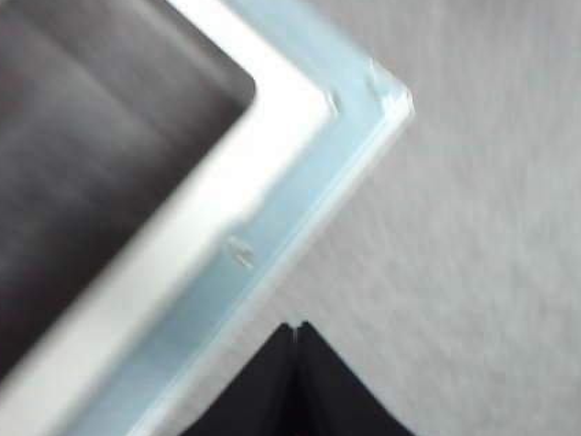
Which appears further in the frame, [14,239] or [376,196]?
[376,196]

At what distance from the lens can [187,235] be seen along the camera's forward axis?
8.23 inches

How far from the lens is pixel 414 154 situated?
0.907 ft

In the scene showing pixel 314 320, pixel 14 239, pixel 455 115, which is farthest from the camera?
pixel 455 115

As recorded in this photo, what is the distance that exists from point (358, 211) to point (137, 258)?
102 millimetres

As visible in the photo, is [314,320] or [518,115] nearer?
[314,320]

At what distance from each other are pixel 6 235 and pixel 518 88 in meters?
0.23

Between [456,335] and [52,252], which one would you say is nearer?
[52,252]

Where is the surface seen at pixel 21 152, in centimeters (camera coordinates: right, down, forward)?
(-10.3, -2.5, 23.9)

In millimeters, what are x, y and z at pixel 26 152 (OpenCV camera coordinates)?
(-101, -25, 240)

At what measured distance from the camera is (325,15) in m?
0.28

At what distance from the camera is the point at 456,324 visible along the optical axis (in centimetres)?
26.9

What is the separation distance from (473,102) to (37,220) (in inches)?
7.69

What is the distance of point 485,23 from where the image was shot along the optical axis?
0.29 meters

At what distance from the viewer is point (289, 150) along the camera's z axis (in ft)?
0.72

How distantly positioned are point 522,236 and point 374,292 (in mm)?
76

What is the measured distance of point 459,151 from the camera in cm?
28.2

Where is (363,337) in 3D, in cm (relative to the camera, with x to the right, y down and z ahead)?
(3.0, 5.0, 25.9)

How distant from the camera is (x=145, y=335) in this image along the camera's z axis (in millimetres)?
201

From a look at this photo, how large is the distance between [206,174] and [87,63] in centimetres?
7.9

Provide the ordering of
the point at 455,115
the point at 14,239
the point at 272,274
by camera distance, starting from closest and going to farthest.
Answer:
the point at 272,274 < the point at 14,239 < the point at 455,115

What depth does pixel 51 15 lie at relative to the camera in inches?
9.79
